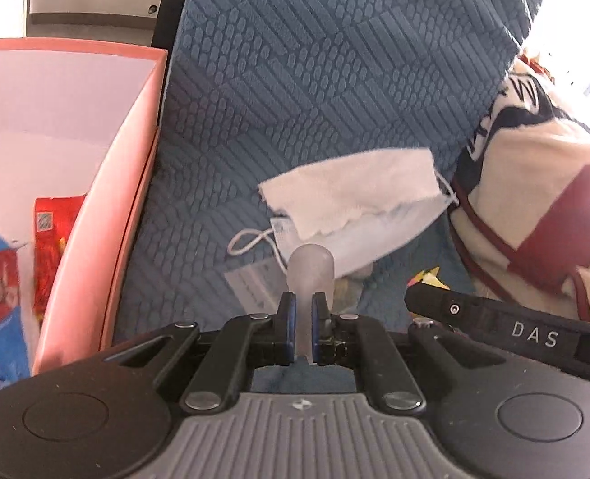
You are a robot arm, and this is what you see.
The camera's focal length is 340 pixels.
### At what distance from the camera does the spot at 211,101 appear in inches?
Its depth is about 11.5 inches.

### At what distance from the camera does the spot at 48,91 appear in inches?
I'd estimate 9.6 inches.

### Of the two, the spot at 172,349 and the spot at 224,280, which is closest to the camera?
The spot at 172,349, I think.

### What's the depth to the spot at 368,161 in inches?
Depth: 13.5 inches.

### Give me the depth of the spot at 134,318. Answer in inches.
The depth is 8.7 inches.

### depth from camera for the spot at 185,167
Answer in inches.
Somewhere near 12.6 inches.

